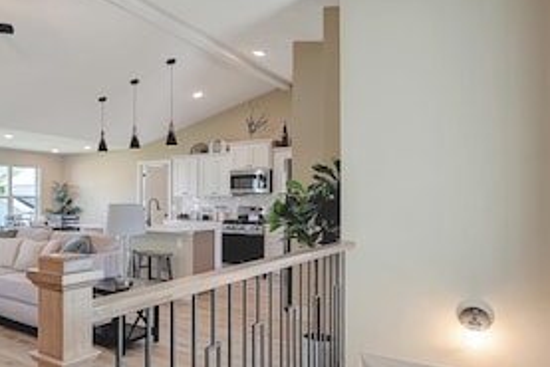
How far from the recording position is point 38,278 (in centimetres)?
103

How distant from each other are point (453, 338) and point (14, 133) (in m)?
7.18

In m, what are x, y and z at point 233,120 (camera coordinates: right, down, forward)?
(-0.83, -1.09, 8.91)

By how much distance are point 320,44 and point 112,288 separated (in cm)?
310

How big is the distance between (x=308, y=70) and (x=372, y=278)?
256 centimetres

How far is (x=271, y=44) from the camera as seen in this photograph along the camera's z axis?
5.35 meters

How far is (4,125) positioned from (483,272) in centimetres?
647

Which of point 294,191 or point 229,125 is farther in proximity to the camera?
point 229,125

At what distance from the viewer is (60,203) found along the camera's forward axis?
999cm

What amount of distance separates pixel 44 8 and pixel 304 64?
2.52 metres

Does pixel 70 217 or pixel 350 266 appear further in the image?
pixel 70 217

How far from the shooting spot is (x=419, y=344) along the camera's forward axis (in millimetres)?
3233

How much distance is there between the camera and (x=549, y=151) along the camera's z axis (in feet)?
10.2

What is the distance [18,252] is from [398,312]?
12.4ft

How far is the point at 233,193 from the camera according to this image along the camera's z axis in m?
8.37

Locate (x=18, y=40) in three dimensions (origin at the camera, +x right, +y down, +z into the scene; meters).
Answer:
(-2.60, -1.47, 4.65)

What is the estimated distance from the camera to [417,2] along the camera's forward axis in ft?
10.8

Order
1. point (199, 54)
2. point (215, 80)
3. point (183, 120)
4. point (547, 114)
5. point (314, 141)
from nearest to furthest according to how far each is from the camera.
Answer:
point (547, 114) → point (314, 141) → point (199, 54) → point (215, 80) → point (183, 120)

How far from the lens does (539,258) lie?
3111 mm

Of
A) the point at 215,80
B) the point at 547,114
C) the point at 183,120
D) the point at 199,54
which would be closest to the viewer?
the point at 547,114

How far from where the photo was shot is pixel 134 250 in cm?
686

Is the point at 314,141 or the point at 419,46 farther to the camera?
the point at 314,141

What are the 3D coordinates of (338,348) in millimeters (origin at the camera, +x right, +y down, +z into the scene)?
(354, 1038, 3220)
